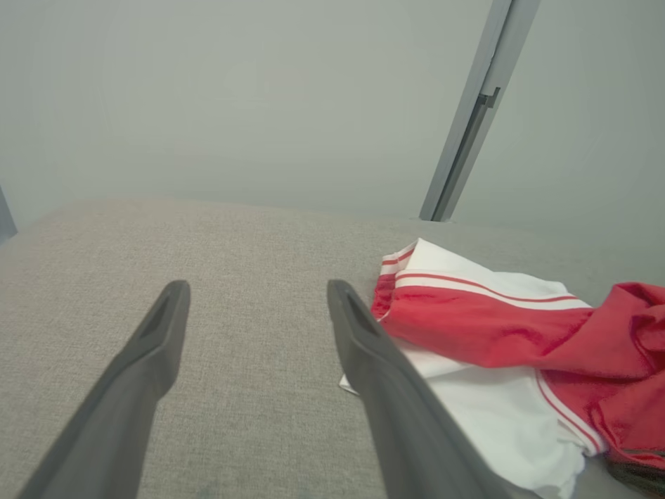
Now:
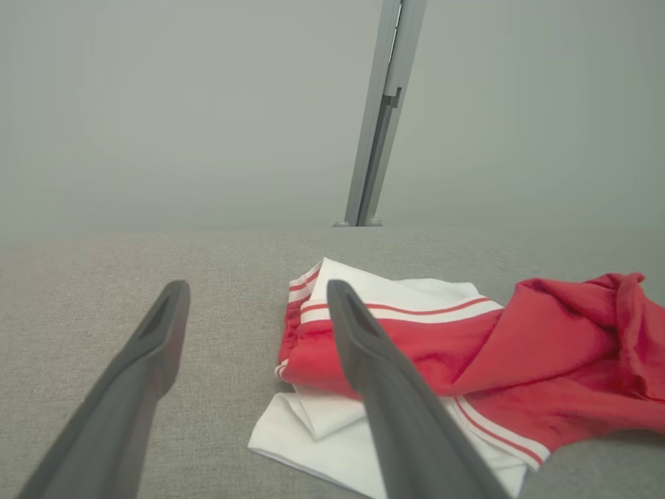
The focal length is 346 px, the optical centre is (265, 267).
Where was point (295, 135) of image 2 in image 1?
[381, 127]
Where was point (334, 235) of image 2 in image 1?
[415, 225]
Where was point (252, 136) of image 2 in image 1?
[339, 124]
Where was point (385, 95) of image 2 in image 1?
[481, 94]
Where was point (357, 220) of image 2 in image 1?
[433, 215]
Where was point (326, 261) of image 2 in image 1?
[421, 241]
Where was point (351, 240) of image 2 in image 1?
[434, 232]
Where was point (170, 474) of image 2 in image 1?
[276, 395]
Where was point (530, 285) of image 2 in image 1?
[627, 288]
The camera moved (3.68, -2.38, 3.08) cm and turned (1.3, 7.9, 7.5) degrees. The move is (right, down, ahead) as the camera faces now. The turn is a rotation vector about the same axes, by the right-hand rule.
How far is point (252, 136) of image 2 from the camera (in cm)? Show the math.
Match in image 1: (339, 124)
Lens distortion: small
With the camera's turn undone = (339, 124) rotated by (-1.3, -7.9, -7.5) degrees = (272, 130)
Parallax in x = 272 − 252 = 20 px
Pixels from centre = 272 − 265 = 7 px
Depth = (focal length × move right − pixels from centre × move ahead) / parallax = (346 × 3.68 − 7 × 3.08) / 20 = (1273.28 − 21.56) / 20 = 1251.72 / 20 = 62.6 cm
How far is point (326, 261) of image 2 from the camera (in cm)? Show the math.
Match in image 1: (421, 241)
Lens distortion: small
With the camera's turn undone = (421, 241) rotated by (-1.3, -7.9, -7.5) degrees = (363, 234)
Parallax in x = 363 − 326 = 37 px
Pixels from centre = 363 − 265 = 98 px
Depth = (focal length × move right − pixels from centre × move ahead) / parallax = (346 × 3.68 − 98 × 3.08) / 37 = (1273.28 − 301.84) / 37 = 971.44 / 37 = 26.3 cm
